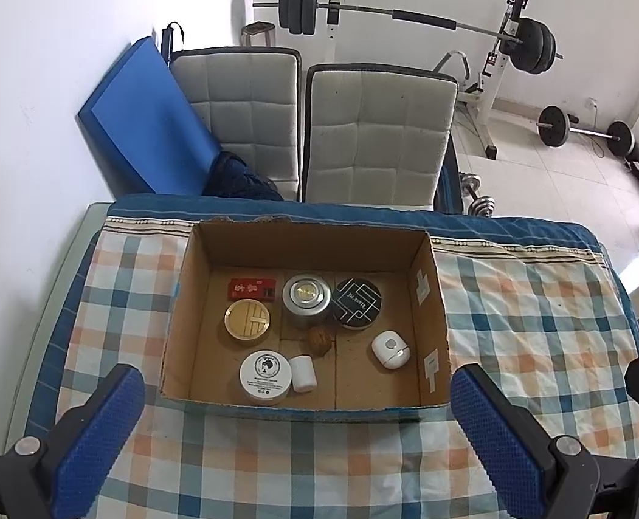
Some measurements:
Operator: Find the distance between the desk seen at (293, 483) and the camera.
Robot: 41.5 cm
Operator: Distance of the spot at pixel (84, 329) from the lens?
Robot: 49.9 cm
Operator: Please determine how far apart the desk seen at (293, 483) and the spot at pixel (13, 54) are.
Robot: 75.8 cm
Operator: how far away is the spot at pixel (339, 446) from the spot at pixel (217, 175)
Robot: 81.2 cm
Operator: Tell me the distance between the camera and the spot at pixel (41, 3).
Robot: 38.2 cm
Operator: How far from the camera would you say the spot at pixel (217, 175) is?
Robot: 101.6 cm
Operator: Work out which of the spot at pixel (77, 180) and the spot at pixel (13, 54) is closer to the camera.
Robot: The spot at pixel (13, 54)
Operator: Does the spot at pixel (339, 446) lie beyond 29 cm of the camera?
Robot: Yes
